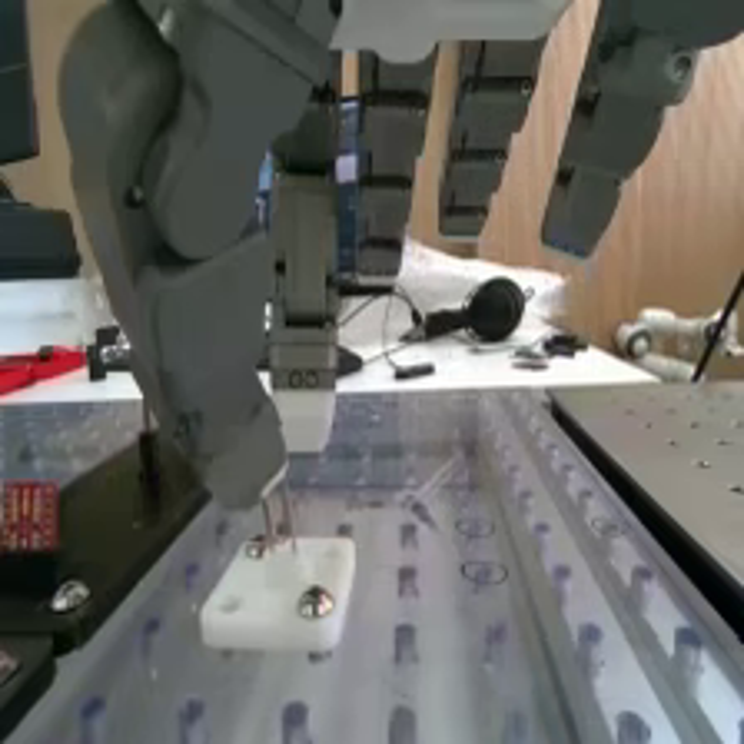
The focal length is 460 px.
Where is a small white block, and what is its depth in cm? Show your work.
Pixel: (277, 596)
Edges: (215, 591), (347, 596)
Apparent span = √((347 - 215)² + (596 - 591)²) = 132 px
Actual span ≈ 4.0 cm
Depth = focal length × actual span / apparent span = 460 × 4.0 / 132 = 13.9 cm
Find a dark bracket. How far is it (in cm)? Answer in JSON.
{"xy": [107, 539], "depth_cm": 16.6}
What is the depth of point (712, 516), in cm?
17.2
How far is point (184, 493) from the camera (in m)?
0.199
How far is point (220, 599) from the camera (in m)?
0.130
